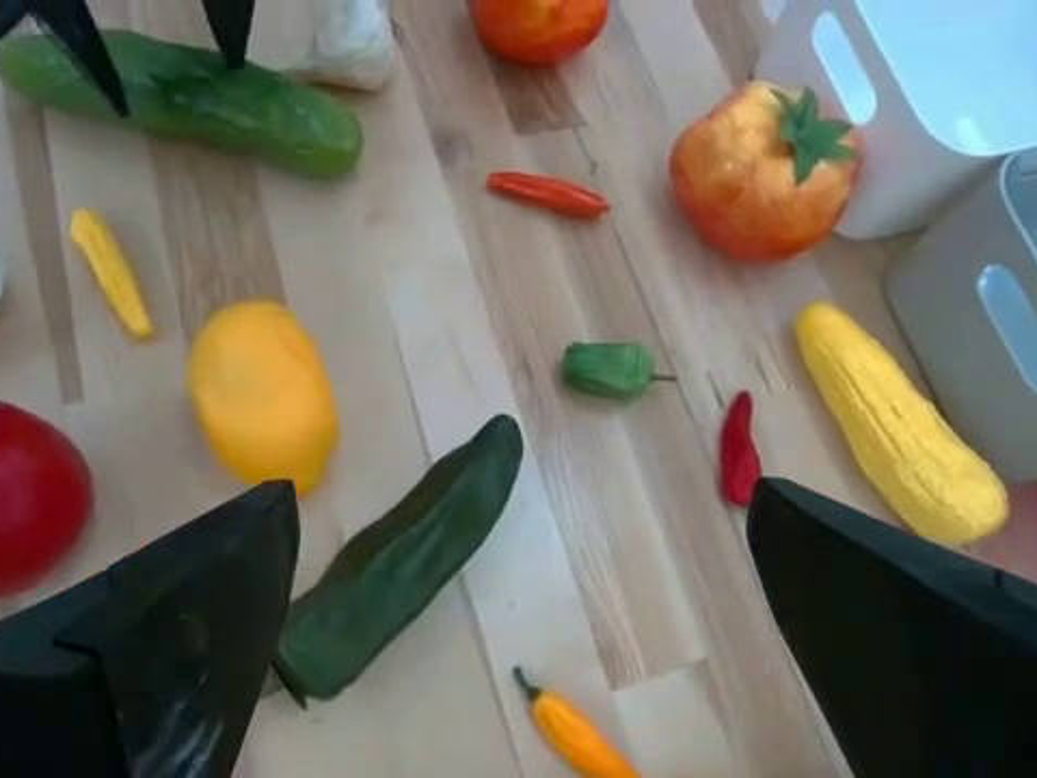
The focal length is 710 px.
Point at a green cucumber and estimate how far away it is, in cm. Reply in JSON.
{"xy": [247, 111], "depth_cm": 31.1}
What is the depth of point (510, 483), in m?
0.276
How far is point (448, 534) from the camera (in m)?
0.263
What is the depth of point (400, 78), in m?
0.362
